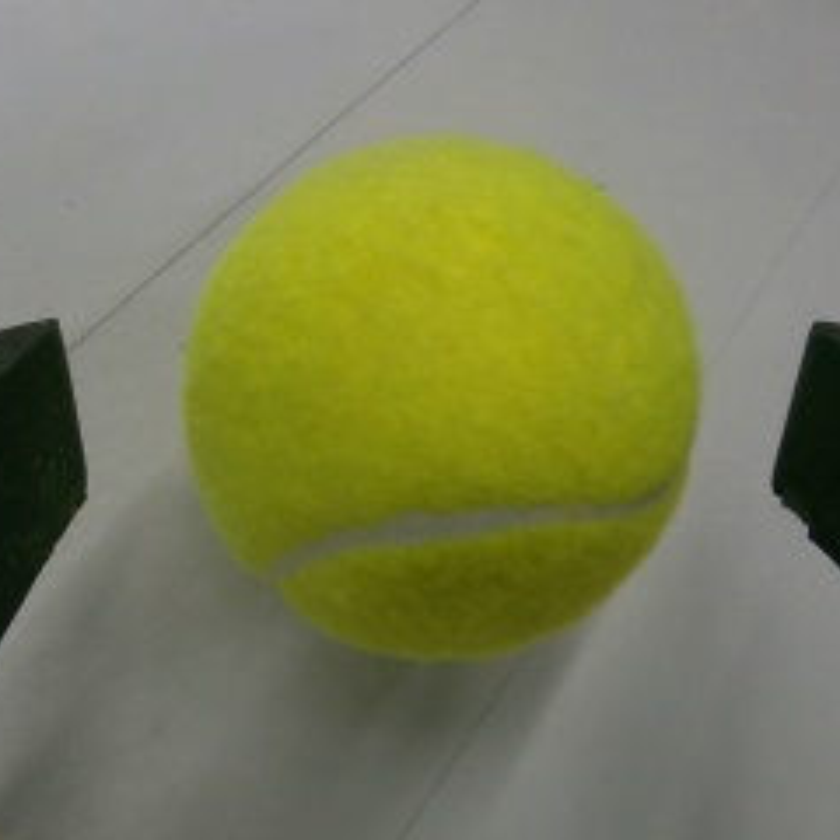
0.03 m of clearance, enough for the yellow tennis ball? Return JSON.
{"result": false}
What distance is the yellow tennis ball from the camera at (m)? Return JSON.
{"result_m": 0.071}
